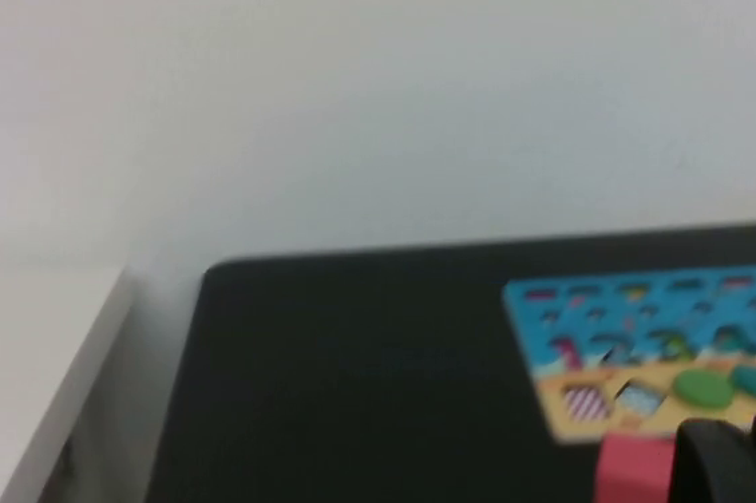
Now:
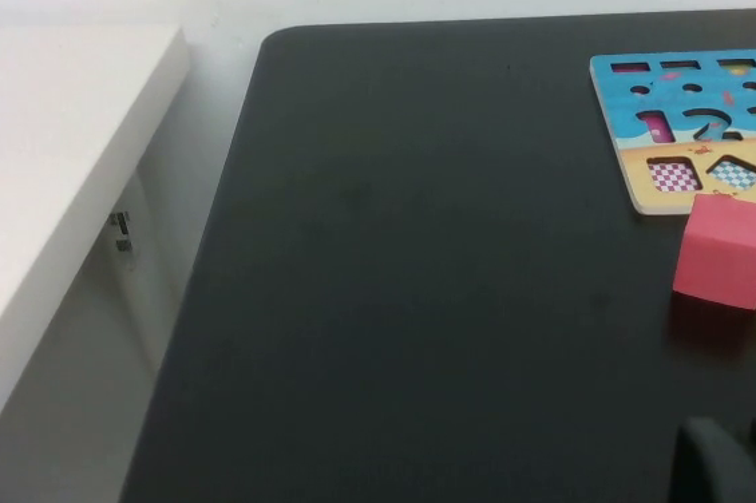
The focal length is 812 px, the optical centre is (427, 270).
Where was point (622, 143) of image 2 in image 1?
[538, 371]
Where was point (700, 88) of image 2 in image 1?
[603, 314]
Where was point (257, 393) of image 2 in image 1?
out of view
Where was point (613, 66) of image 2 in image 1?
[525, 293]
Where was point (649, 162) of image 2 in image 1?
[563, 389]
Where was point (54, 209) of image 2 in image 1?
[4, 469]
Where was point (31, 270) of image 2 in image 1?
out of view
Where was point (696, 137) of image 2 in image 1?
[603, 362]
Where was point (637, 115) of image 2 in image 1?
[550, 342]
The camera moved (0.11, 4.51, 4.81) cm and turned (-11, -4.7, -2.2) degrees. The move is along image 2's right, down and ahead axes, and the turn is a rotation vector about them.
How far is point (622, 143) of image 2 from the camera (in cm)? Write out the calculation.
Match in image 1: (538, 371)
Lens distortion: small
Corrected for the turn = (538, 371) rotated by (11, 4.7, 2.2) degrees = (605, 220)
Shift in y = 220 - 143 = 77 px
Pixels from centre = 220 - 270 = -50 px
Depth = (focal length · move down - pixels from centre · move ahead) / shift = (812 · 4.51 - (-50) · 4.81) / 77 = (3662.12 - (-240.5)) / 77 = 3902.62 / 77 = 50.7 cm
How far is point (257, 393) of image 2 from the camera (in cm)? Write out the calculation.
Match in image 1: out of view, so can't triangulate
Depth ≈ 35.7 cm
